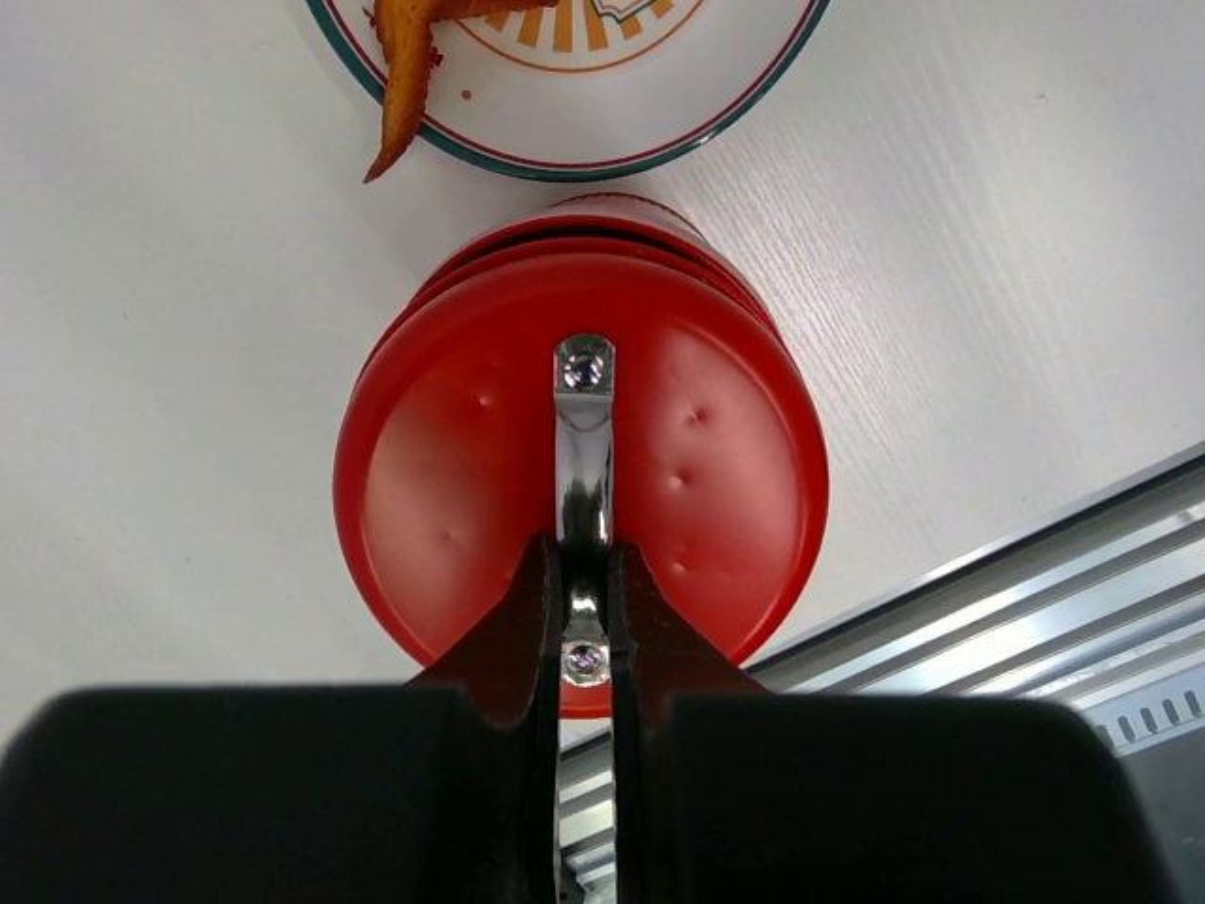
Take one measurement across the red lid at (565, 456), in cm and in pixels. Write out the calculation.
Real size ≈ 9.8 cm
Edges: (337, 458), (823, 455)
Apparent size = √((823 - 337)² + (458 - 455)²) = 486 px
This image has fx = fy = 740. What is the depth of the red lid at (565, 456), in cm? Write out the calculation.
Distance = focal length × real size / apparent size = 740 × 9.8 / 486 = 14.9 cm
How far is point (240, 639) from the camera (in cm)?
39.1
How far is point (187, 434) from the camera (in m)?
0.347
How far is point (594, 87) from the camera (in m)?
0.278
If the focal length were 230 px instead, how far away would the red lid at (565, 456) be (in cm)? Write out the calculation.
Distance = focal length × real size / apparent size = 230 × 9.8 / 486 = 4.6 cm
